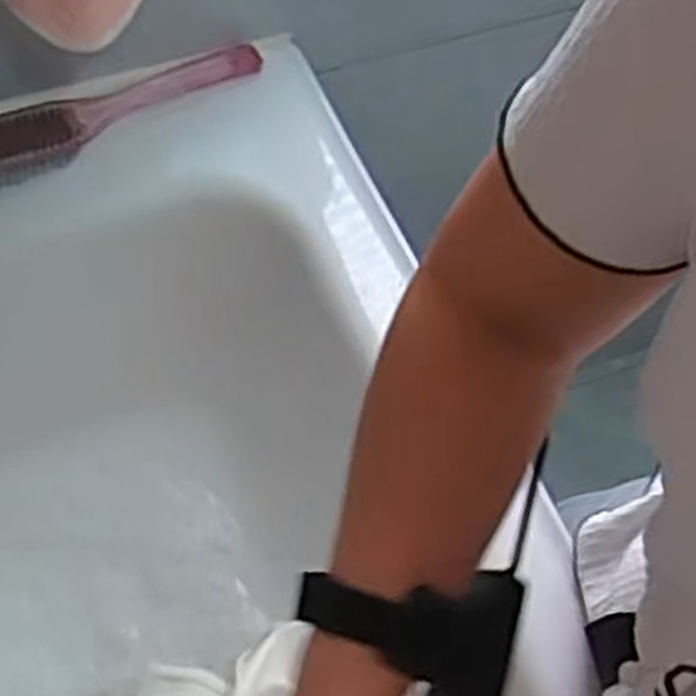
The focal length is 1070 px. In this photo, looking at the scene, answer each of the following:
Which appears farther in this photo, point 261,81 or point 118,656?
point 261,81

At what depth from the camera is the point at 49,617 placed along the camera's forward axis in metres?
0.702

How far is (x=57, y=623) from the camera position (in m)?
0.702

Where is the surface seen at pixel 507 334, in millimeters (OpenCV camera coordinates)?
(62, -5, 421)

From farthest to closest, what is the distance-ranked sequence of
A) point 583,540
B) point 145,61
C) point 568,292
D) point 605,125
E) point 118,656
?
point 145,61, point 118,656, point 583,540, point 568,292, point 605,125

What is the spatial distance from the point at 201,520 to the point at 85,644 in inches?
4.46

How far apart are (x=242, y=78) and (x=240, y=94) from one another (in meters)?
0.012

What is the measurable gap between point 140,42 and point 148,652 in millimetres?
424

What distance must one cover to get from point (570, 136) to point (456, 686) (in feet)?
0.846

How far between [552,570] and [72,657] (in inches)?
12.44

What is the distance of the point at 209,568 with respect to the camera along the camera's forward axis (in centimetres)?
73.4

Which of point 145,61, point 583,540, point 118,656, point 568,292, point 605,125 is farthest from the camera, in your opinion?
point 145,61

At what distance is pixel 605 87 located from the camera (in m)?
0.348

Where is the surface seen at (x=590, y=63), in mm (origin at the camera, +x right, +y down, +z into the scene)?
(78, -92, 347)

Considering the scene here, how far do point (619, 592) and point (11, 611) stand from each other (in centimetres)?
39.5

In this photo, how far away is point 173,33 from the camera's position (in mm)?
760

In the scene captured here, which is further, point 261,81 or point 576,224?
point 261,81

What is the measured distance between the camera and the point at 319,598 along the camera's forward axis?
1.547ft

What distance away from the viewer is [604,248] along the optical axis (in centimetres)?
38.1

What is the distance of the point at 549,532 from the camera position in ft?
2.039

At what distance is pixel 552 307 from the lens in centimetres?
41.9

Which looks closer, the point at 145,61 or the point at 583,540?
the point at 583,540

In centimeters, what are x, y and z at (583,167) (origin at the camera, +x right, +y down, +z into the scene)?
(8.1, -6.2, 37.0)
